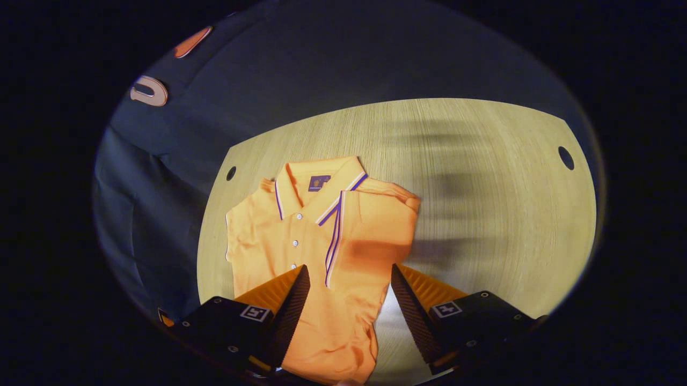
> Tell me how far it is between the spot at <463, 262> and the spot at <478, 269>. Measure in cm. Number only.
2.4
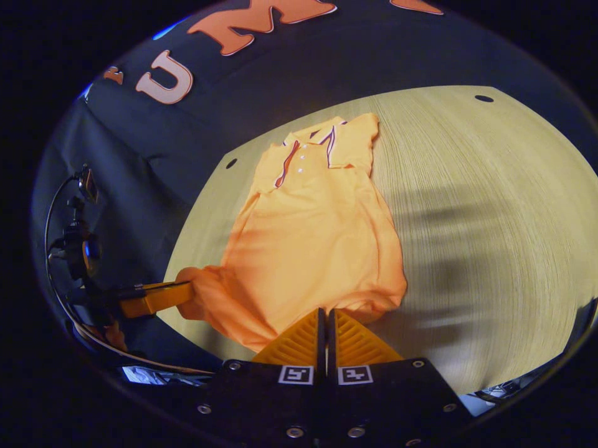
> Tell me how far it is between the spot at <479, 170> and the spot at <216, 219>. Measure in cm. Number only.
53.1
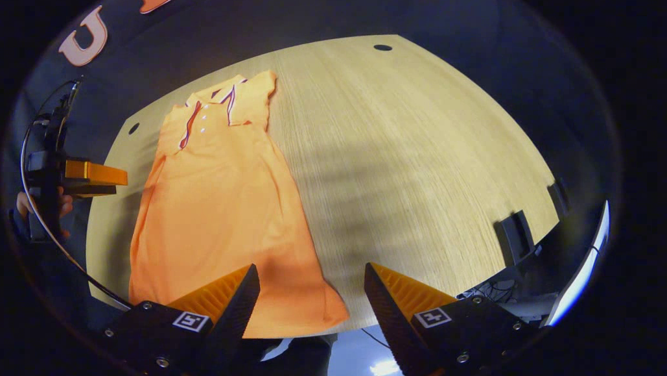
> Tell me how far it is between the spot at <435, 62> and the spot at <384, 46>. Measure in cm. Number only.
15.9
